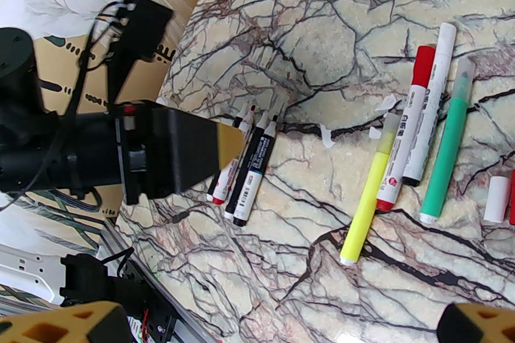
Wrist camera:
Which of the pens seen at (406, 142) or the red cap seen at (424, 64) survives longer if the picture is cropped downward from its top? the pens
Turning the picture 90 degrees clockwise into portrait, which half would hold the red cap seen at (424, 64), the top or bottom? bottom
After a pan to centre the red cap seen at (424, 64) that goes twice as far as needed, on which side of centre does the red cap seen at (424, 64) end up, left or right? left
Which side edge of the frame is the pens seen at (406, 142) closest to: right or left? right
